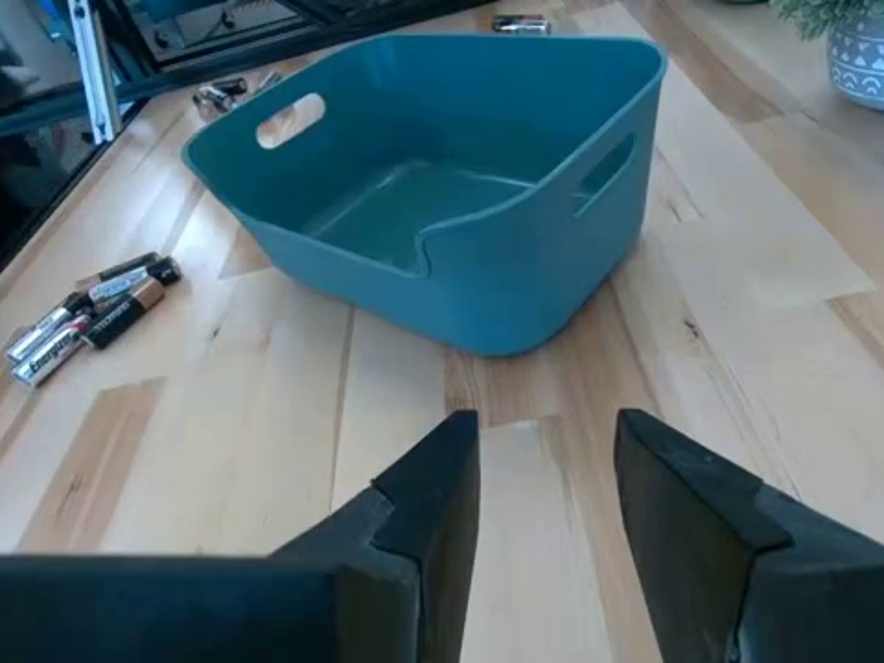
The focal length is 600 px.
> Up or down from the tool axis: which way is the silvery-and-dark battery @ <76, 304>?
The gripper should go down.
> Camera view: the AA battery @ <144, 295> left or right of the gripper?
Left, judging by the image.
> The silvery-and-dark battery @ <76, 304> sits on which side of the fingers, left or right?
Left!
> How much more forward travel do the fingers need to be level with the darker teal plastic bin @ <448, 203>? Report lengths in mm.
260mm.
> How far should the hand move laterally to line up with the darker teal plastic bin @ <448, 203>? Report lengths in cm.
I'd say 3.4cm left.
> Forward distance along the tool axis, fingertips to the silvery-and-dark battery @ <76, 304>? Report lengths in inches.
9.0in from the fingertips.
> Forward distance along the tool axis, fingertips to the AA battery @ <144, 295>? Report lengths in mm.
Roughly 228mm ahead of the tips.
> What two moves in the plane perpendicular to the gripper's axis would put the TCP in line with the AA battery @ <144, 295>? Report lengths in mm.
Move 205mm left and 41mm down.
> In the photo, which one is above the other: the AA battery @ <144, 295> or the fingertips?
The AA battery @ <144, 295> appears above the fingertips in the photo.
